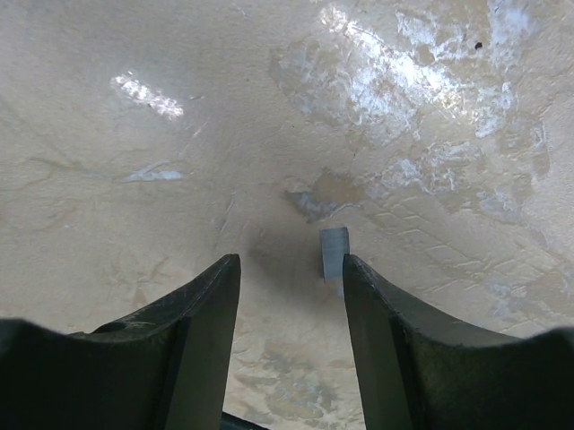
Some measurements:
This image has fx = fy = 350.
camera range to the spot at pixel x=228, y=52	13.2 centimetres
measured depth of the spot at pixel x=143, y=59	13.3 centimetres
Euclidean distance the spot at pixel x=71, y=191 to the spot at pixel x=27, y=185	1.9 centimetres
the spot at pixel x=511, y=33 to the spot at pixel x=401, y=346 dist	12.7 centimetres
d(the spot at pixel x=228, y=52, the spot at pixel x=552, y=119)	13.3 centimetres
